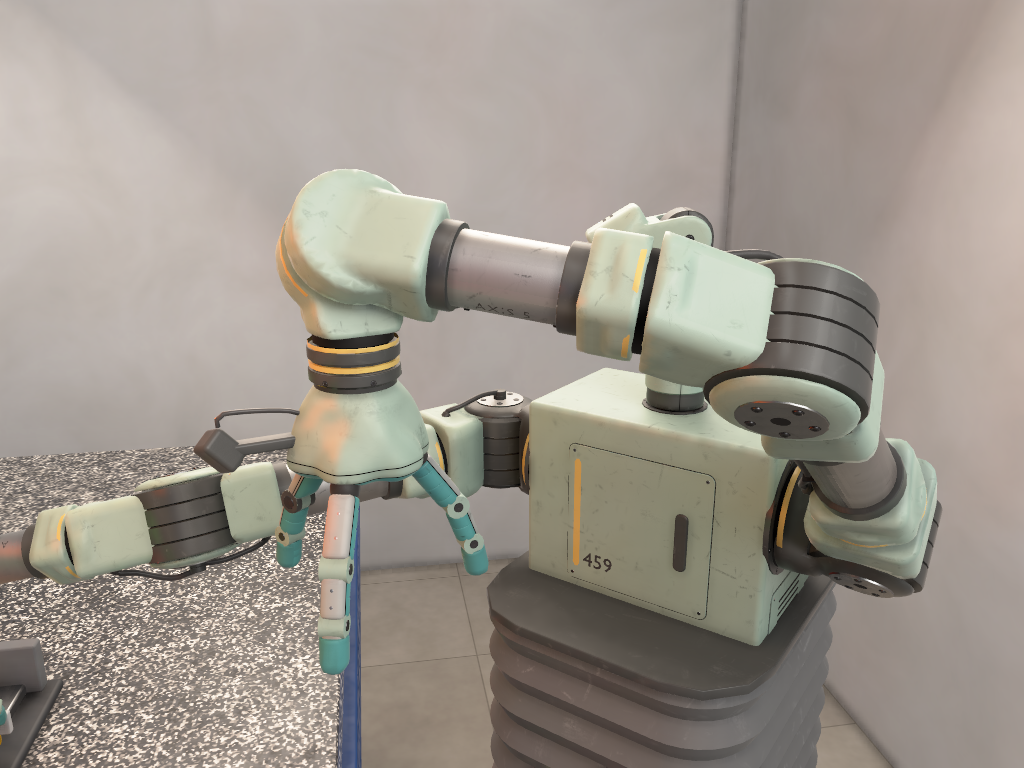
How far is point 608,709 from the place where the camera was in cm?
82.6

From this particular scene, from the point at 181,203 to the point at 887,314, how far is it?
6.942ft

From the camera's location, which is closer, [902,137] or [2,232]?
[902,137]

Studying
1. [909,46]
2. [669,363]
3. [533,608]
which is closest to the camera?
[669,363]

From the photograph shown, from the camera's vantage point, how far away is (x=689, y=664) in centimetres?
79.8

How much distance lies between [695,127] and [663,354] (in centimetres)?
263.7

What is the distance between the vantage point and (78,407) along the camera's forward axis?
2.816 metres

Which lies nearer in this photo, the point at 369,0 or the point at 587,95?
the point at 369,0

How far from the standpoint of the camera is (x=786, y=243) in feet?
8.543

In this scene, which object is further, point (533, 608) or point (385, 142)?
point (385, 142)

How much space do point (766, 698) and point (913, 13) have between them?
176.5 centimetres

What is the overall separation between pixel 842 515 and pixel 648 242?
0.316 metres

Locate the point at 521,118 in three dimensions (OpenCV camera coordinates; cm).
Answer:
(3.2, -88.0, 279.6)

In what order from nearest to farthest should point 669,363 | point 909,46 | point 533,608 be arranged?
point 669,363 → point 533,608 → point 909,46

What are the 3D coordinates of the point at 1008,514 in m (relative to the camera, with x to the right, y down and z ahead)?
(1.028, 0.270, 1.746)

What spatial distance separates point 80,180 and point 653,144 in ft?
6.095

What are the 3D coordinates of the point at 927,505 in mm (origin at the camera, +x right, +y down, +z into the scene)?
(341, 100, 691)

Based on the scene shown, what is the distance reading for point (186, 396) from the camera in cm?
286.7

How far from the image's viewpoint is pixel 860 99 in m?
2.183

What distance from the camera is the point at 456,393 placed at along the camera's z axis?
119.31 inches

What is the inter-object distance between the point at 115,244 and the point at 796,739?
2.495m

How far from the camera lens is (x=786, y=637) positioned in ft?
2.754

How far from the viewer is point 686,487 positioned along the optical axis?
0.825 metres
